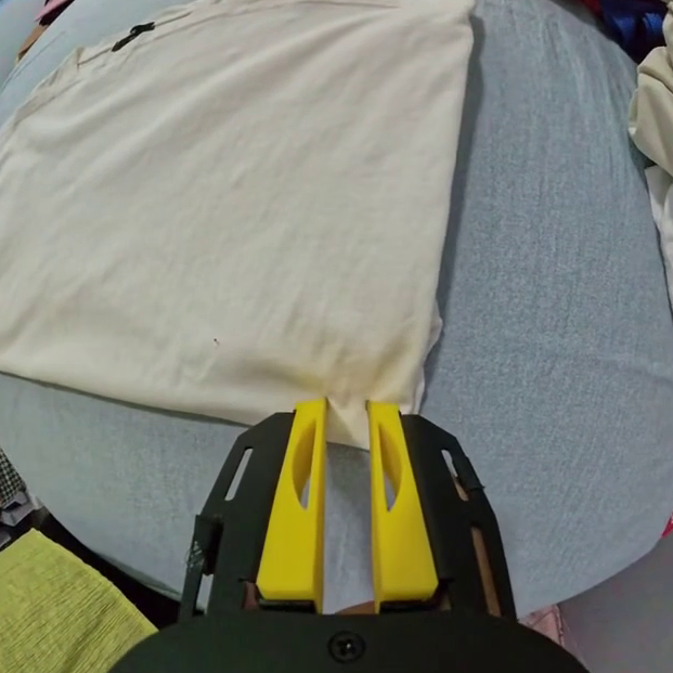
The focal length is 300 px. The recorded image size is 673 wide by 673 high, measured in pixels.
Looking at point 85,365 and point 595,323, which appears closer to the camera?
point 595,323

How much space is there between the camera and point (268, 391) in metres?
0.236

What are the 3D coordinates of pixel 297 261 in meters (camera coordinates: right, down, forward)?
(-0.029, -0.056, 0.228)

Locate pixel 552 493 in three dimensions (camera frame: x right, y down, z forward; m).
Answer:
(0.216, 0.142, 0.224)

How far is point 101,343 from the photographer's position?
26.2 cm

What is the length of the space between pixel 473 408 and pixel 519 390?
0.146 ft

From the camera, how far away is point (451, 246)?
22.8 centimetres

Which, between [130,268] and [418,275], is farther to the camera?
[130,268]

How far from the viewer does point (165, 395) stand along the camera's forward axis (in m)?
0.251

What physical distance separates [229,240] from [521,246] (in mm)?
232

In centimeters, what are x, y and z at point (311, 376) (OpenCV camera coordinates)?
(-1.9, 3.0, 23.0)

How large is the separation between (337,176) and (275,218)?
56mm

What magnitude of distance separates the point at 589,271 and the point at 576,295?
2.7 cm

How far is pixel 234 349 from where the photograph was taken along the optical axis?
0.239 m

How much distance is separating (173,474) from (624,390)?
47.2cm

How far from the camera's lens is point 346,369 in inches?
8.86

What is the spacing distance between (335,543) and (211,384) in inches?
7.85

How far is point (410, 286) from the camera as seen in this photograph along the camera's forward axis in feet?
0.670

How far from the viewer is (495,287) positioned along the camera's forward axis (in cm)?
22.5

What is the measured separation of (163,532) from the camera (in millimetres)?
289
